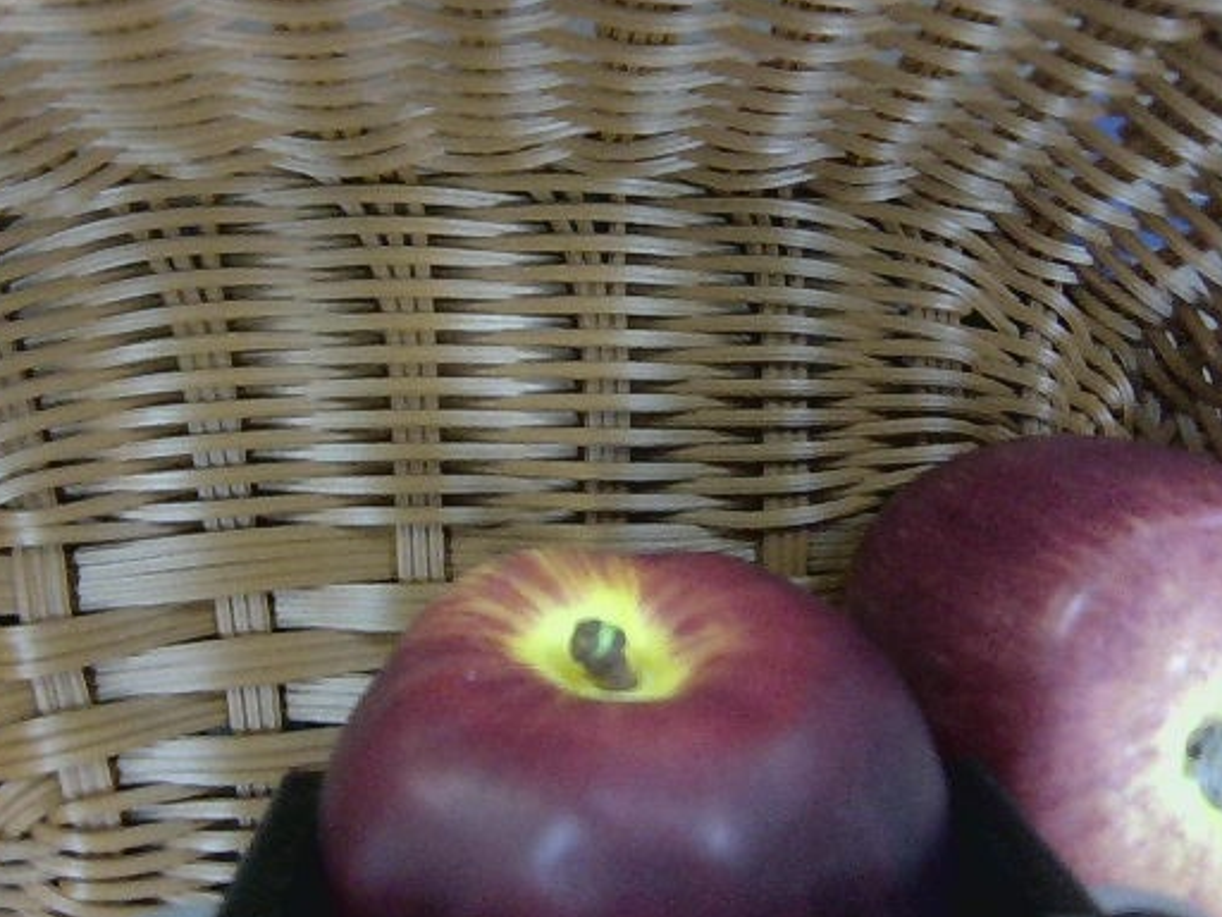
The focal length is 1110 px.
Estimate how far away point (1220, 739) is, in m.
0.154
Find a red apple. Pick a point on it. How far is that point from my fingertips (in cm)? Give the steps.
Where the fingertips would meet: at (625, 803), depth ≈ 16.0 cm
Red apple: at (616, 762), depth ≈ 12.2 cm
Ahead = object depth - fingertip depth = 12.2 - 16.0 = -3.8 cm
Right of the fingertips ≈ -0.4 cm
Down from the fingertips ≈ -1.8 cm
Distance = √(ahead² + right² + down²) = √((-3.8)² + (-0.4)² + (-1.8)²) = 4.2 cm
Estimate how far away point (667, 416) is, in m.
0.205
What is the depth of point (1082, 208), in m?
0.205
